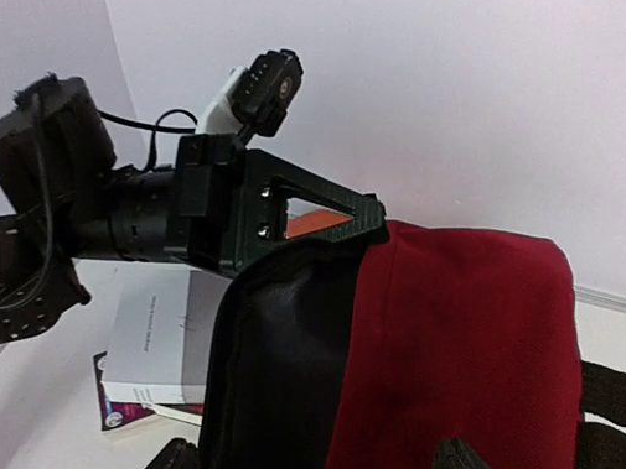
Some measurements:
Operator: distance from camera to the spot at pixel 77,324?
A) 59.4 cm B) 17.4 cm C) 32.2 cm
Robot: A
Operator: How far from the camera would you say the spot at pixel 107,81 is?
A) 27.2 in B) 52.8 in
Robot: A
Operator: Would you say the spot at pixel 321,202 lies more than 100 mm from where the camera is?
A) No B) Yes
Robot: B
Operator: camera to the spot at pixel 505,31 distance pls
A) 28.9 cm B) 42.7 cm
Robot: B
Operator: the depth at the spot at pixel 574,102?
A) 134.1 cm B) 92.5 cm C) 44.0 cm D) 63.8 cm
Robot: C
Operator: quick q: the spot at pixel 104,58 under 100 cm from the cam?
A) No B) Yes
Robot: B
